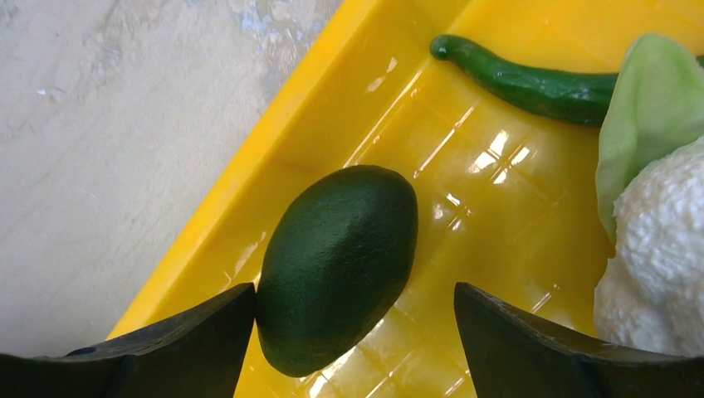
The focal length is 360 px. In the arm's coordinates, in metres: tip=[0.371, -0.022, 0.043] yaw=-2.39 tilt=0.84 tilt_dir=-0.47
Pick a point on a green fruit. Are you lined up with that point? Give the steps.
Green fruit: pixel (338, 257)
Spot straight below the gripper: (352, 292)
Error right in the image ≈ 0.004 m
Error up in the image ≈ 0.017 m
Image right, in the arm's axes = (cos(yaw), sin(yaw)) = (cos(-2.39), sin(-2.39)) = (-0.731, -0.683)
Image up, in the arm's axes = (-sin(yaw), cos(yaw)) = (0.683, -0.731)
Move = error right × image right + error up × image up = 0.004 × (-0.731, -0.683) + 0.017 × (0.683, -0.731) = (0.009, -0.015) m
Target = tip + move = (0.371, -0.022) + (0.009, -0.015) = (0.380, -0.037) m
Length of the move = √(0.009² + (-0.015)²) = 0.017 m
Lined up (within 0.02 m)? 0.017 < 0.02, so yes
